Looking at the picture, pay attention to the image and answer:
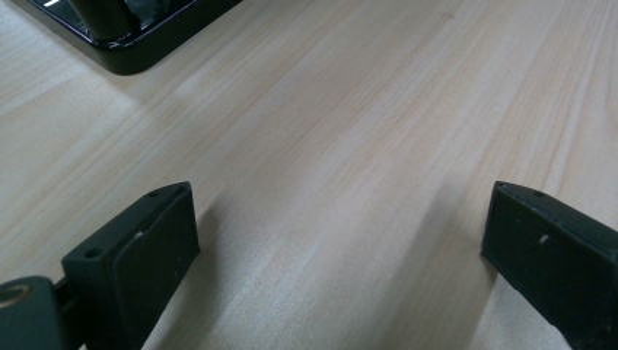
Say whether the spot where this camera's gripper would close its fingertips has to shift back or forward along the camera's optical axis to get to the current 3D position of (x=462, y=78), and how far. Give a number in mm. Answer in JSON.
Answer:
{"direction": "forward", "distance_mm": 20}

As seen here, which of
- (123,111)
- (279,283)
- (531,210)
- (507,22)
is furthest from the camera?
(507,22)

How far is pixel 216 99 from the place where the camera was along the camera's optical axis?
0.413ft

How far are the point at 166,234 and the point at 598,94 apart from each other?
0.554 ft

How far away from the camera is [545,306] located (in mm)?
70

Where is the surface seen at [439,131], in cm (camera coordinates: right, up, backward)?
(4.9, 1.6, -12.0)

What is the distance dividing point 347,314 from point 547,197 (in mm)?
59

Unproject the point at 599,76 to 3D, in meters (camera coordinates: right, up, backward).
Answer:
(0.124, 0.042, -0.134)

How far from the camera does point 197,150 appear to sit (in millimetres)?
115

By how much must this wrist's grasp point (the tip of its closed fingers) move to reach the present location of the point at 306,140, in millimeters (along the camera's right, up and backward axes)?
(-11, 20, -4)

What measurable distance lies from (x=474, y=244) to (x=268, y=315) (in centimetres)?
6.7

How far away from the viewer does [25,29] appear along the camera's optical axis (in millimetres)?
143

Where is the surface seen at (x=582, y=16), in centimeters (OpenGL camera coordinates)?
(13.2, 7.7, -15.2)

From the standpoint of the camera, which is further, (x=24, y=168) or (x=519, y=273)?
(x=24, y=168)

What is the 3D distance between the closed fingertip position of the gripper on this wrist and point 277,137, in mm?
30

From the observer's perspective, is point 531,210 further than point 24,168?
No

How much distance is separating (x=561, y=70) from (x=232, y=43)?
0.474 ft

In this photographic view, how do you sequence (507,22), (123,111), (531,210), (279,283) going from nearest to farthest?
(531,210) → (279,283) → (123,111) → (507,22)

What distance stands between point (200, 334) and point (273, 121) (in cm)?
7.5

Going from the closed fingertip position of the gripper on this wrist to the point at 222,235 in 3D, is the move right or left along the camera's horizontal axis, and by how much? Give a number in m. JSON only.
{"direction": "left", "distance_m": 0.037}

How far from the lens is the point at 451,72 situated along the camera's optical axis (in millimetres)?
134

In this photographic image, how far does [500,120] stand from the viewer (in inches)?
4.84

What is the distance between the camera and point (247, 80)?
0.131 m

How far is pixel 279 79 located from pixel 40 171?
93mm

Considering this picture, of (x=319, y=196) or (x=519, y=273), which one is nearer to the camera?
(x=519, y=273)

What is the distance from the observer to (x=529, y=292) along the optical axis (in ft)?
0.242

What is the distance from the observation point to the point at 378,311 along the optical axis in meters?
0.091
